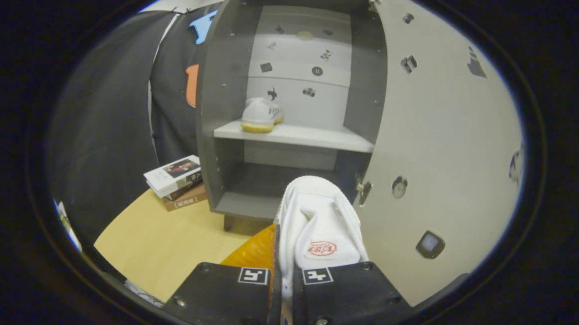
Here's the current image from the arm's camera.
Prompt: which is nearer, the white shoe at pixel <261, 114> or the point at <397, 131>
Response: the point at <397, 131>

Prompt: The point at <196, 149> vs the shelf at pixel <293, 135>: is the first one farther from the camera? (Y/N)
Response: Y

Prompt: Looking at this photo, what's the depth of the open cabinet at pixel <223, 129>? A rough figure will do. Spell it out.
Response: thirty-three centimetres

